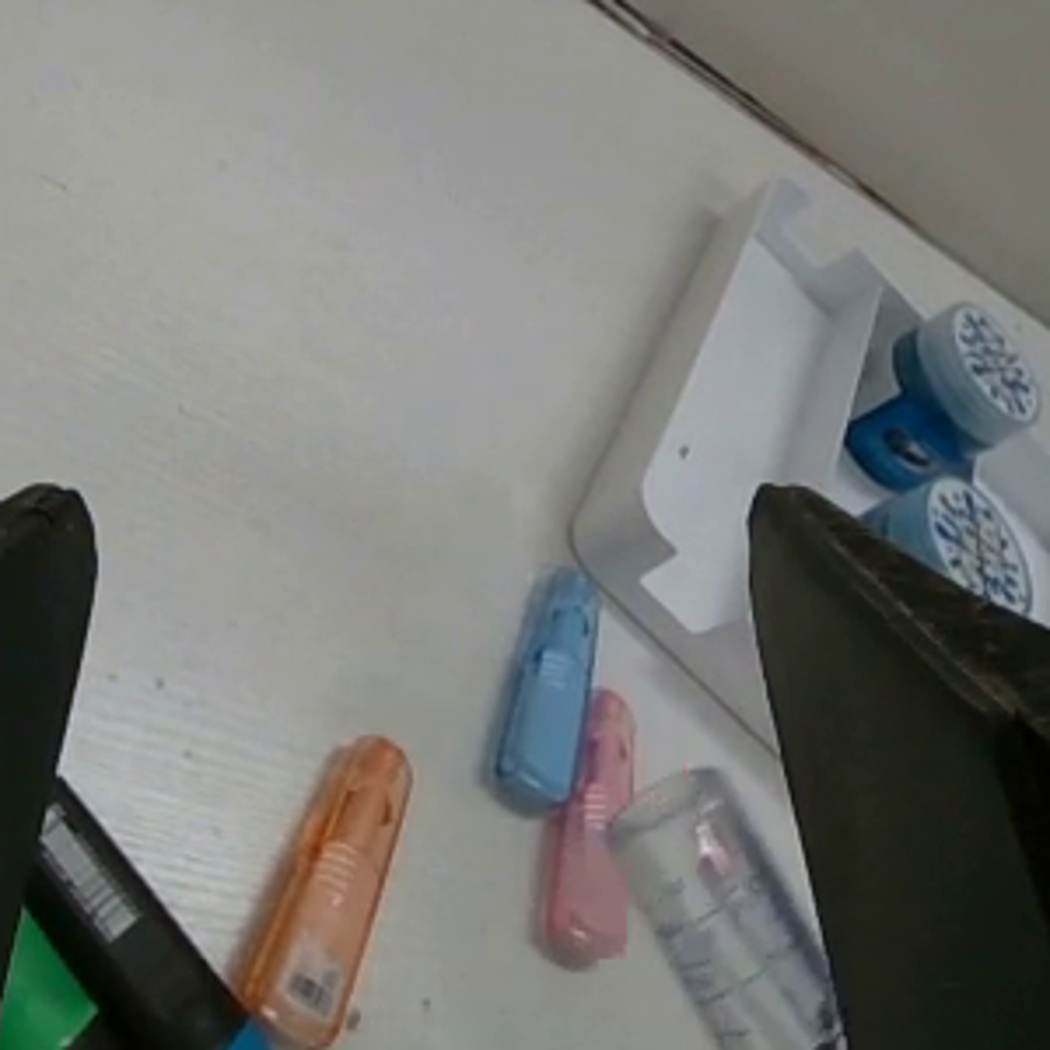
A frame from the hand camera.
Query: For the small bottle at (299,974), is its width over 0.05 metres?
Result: no
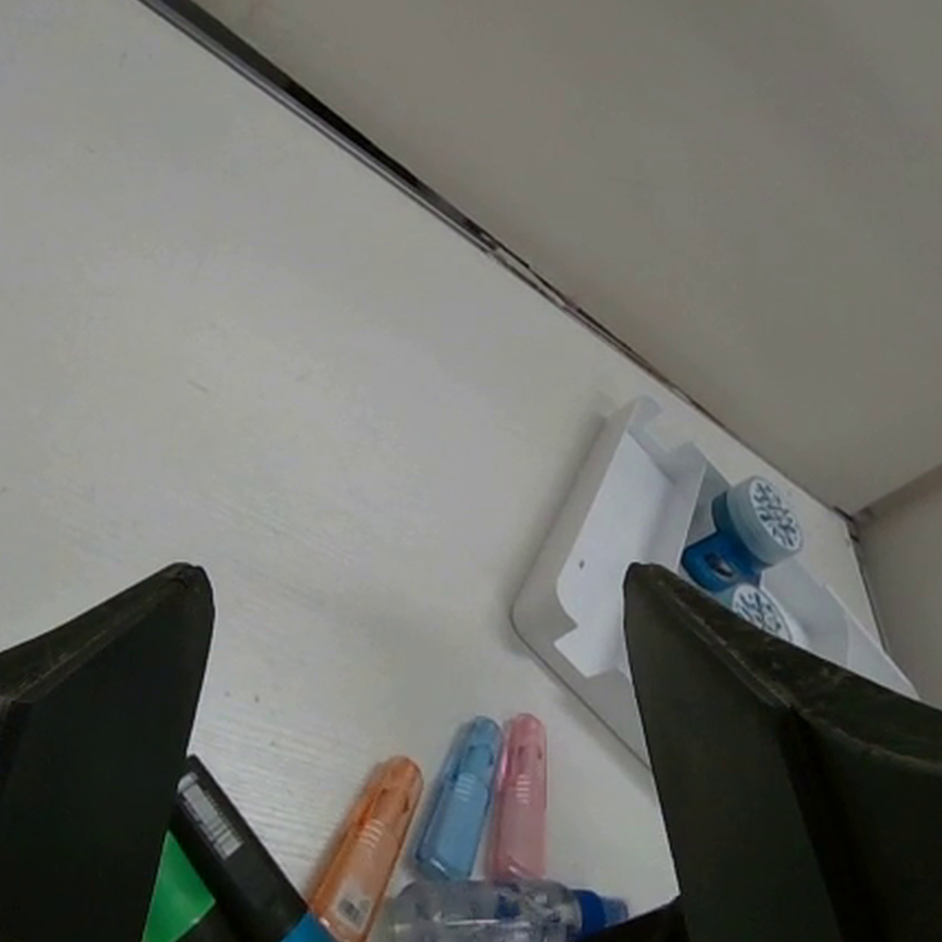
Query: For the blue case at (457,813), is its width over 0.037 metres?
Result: no
